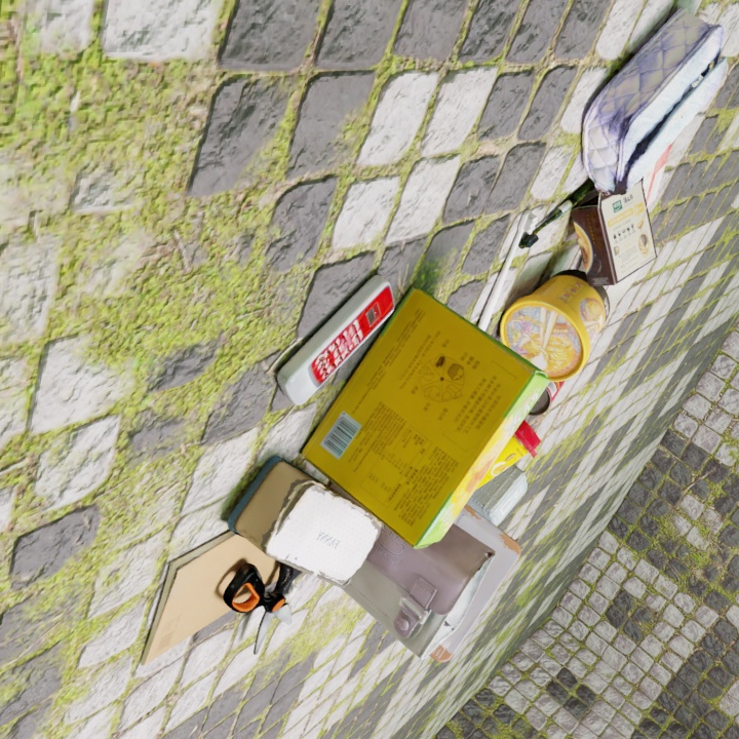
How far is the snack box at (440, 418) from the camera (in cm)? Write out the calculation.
Opposite edges: (485, 331), (363, 508)
Actual size parallel to the image plane ~ 21.5 cm
Size in the image = sqrt((485 - 363)**2 + (508 - 331)**2) = 215 px
Focal length ~ 940 px
Depth = focal length * actual size / size in the image = 940 * 21.5 / 215 = 94.0 cm
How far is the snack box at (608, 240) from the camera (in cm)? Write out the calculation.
Opposite edges: (599, 196), (617, 284)
Actual size parallel to the image plane ~ 11.4 cm
Size in the image = sqrt((617 - 599)**2 + (284 - 196)**2) = 90 px
Depth = focal length * actual size / size in the image = 940 * 11.4 / 90 = 119.1 cm
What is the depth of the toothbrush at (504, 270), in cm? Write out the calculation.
Opposite edges: (533, 209), (483, 331)
Actual size parallel to the image plane ~ 15.2 cm
Size in the image = sqrt((533 - 483)**2 + (331 - 209)**2) = 132 px
Depth = focal length * actual size / size in the image = 940 * 15.2 / 132 = 108.2 cm
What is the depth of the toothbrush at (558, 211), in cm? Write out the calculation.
Opposite edges: (519, 247), (593, 182)
Actual size parallel to the image plane ~ 11.7 cm
Size in the image = sqrt((593 - 519)**2 + (247 - 182)**2) = 98 px
Depth = focal length * actual size / size in the image = 940 * 11.7 / 98 = 112.2 cm
